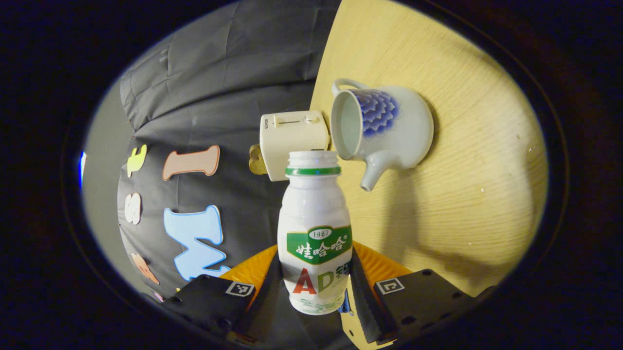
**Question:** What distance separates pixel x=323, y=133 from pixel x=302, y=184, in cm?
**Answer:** 22.0 cm

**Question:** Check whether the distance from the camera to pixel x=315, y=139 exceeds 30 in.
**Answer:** Nope

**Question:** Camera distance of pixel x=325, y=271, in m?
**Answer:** 0.081 m

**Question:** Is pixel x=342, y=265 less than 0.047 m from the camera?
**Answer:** Nope

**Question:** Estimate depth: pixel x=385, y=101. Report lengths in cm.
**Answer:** 8.1 cm

